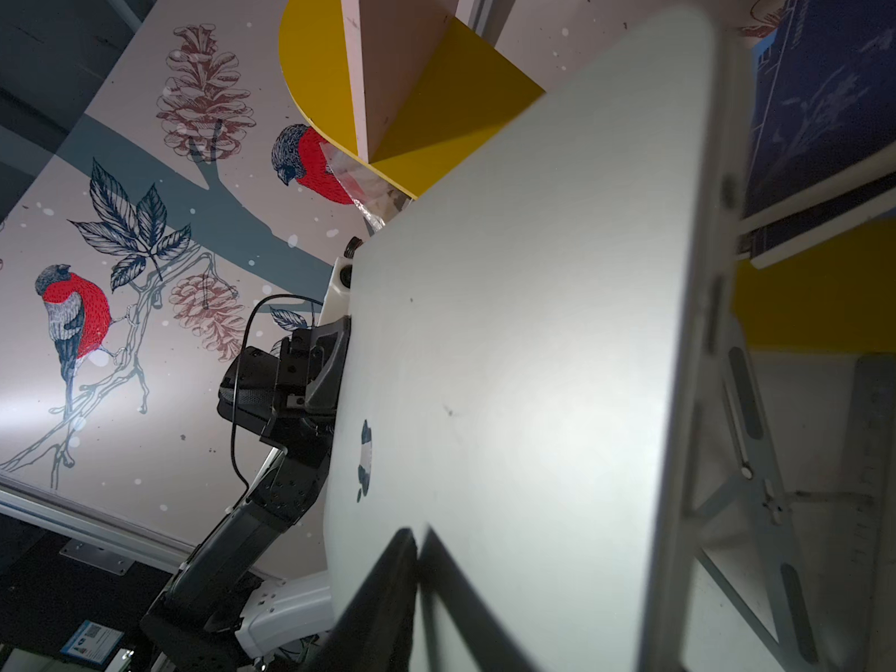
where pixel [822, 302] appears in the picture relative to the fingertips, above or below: above
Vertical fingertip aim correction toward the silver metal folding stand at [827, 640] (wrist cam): down
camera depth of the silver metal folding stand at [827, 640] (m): 0.220
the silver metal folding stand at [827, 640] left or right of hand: right
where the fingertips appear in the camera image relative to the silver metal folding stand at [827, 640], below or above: above
